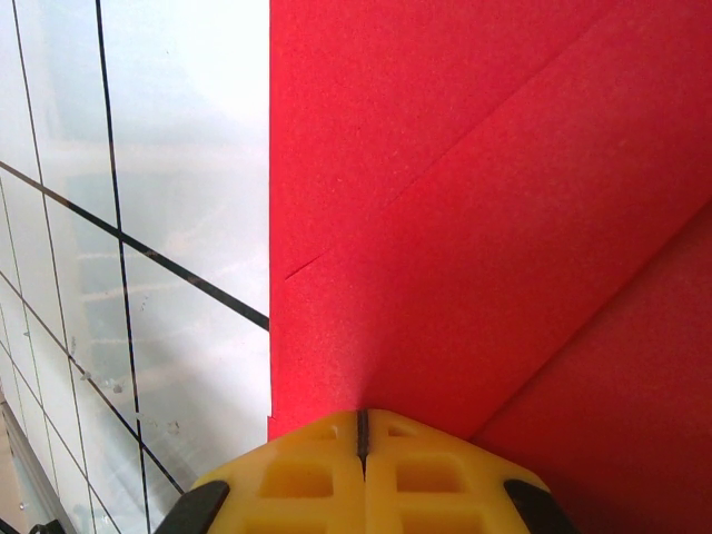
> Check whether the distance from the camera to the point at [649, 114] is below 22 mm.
No
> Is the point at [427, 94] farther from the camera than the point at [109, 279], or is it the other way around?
point at [109, 279]
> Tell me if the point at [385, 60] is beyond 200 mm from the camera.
No
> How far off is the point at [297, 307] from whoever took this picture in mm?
100
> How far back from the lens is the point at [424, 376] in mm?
79
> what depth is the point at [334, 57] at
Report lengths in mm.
77
